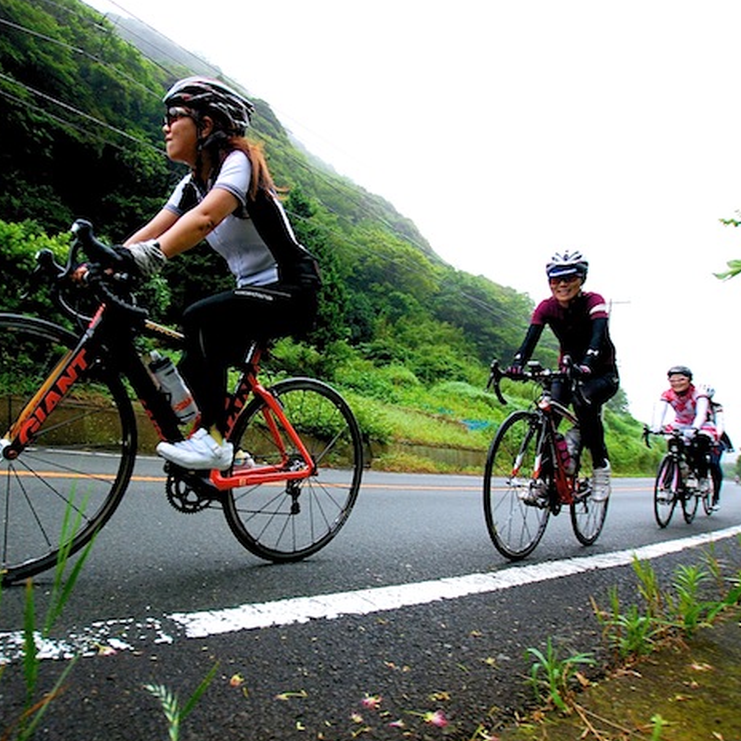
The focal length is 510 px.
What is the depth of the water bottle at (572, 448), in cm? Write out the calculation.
Edge pixels: (572, 426), (574, 476)
Physical size ≈ 37.7 cm
Apparent size = √((574 - 572)² + (476 - 426)²) = 50 px
Depth = focal length × physical size / apparent size = 510 × 37.7 / 50 = 384.5 cm
